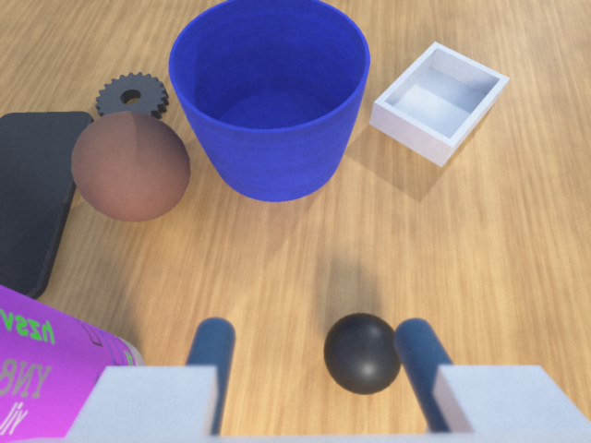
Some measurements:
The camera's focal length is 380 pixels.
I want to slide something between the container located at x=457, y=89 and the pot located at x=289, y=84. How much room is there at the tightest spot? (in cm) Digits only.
2.1

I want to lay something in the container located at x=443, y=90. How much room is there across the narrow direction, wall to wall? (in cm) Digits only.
5.3

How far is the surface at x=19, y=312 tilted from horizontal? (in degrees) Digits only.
90

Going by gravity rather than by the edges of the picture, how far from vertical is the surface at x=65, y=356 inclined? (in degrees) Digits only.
0

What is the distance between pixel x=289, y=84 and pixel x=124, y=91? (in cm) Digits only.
12.9

